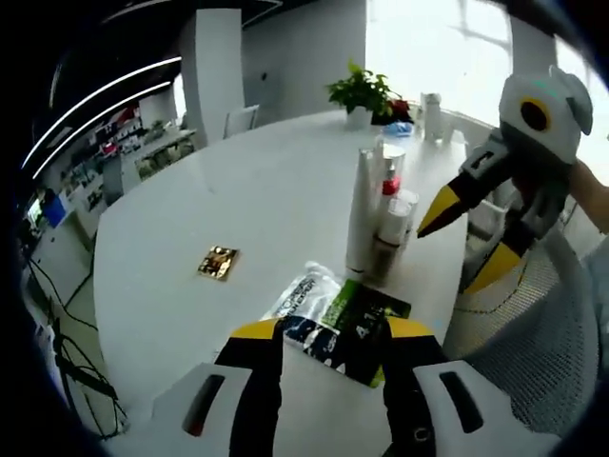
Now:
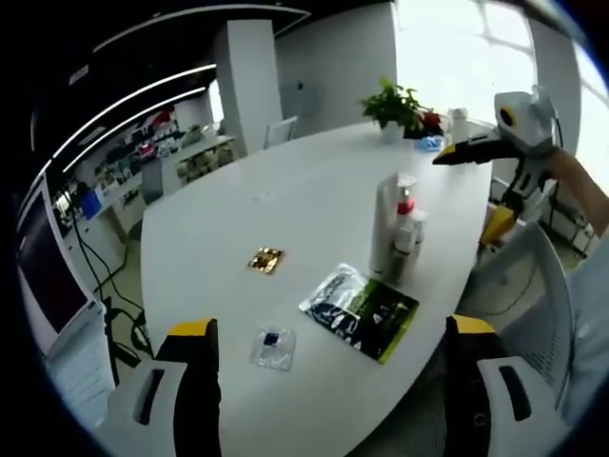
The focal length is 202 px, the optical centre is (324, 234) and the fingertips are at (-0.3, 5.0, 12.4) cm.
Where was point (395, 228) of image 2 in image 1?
[380, 213]
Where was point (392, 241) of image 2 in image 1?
[376, 230]
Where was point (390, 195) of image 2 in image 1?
[374, 169]
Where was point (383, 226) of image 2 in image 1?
[364, 210]
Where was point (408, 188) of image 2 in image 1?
[395, 162]
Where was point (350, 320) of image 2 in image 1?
[327, 336]
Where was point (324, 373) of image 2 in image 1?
[301, 407]
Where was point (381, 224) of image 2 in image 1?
[362, 207]
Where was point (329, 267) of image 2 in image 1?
[294, 267]
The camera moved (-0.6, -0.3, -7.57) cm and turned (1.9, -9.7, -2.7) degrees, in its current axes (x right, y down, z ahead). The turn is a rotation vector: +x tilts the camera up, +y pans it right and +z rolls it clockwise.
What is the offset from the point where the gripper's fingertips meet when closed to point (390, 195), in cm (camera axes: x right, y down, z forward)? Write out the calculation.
Same point in image 1: (374, 169)
Lens distortion: small
Without the rotation = (374, 169) rotated by (-1.9, 9.7, 2.7) degrees = (415, 176)
Disparity in x = 415 − 390 = 25 px
Pixels from centre = 415 − 324 = 91 px
Depth = (focal length × move right − pixels from centre × move ahead) ÷ disparity = (202 × (-0.6) − 91 × (-7.57)) ÷ 25 = (-121.2 − (-688.87)) ÷ 25 = 567.67 ÷ 25 = 22.7 cm
Right of the camera ≈ 7.8 cm
Down from the camera ≈ -4.6 cm
Offset = (right, down, depth) − fingertips = (7.8, -4.6, 22.7) − (-0.3, 5.0, 12.4) = (8.1, -9.6, 10.3) cm
If I closed now, would that point be between the fingertips? no
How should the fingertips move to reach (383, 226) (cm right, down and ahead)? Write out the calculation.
Same point in image 1: (364, 210)
Lens distortion: small
Without the rotation = (364, 210) rotated by (-1.9, 9.7, 2.7) degrees = (402, 219)
Disparity in x = 402 − 383 = 19 px
Pixels from centre = 402 − 324 = 78 px
Depth = (focal length × move right − pixels from centre × move ahead) ÷ disparity = (202 × (-0.6) − 78 × (-7.57)) ÷ 19 = (-121.2 − (-590.46)) ÷ 19 = 469.26 ÷ 19 = 24.7 cm
Right of the camera ≈ 7.4 cm
Down from the camera ≈ -1.0 cm
Offset = (right, down, depth) − fingertips = (7.4, -1.0, 24.7) − (-0.3, 5.0, 12.4) = (7.7, -6.0, 12.3) cm
If I closed now, would that point be between the fingertips? no
